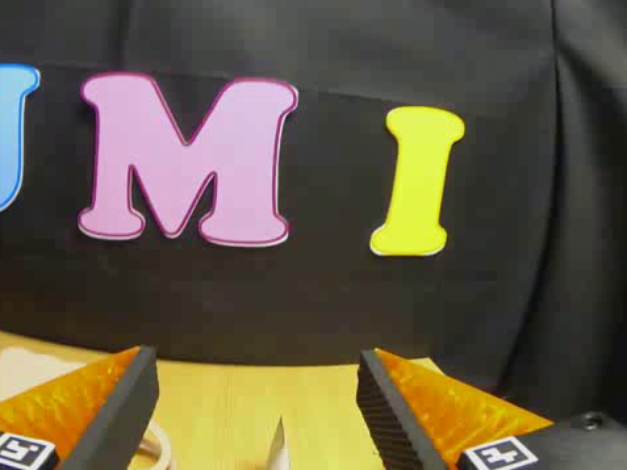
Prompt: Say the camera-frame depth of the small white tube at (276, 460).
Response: about 44.4 centimetres

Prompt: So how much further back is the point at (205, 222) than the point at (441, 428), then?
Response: about 58.5 centimetres

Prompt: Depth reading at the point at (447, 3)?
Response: about 70.6 centimetres

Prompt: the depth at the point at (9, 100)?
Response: about 53.9 centimetres

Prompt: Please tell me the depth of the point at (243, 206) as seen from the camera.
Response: about 68.7 centimetres

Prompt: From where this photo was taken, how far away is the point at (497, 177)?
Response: about 80.9 centimetres

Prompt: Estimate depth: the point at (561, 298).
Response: about 84.7 centimetres

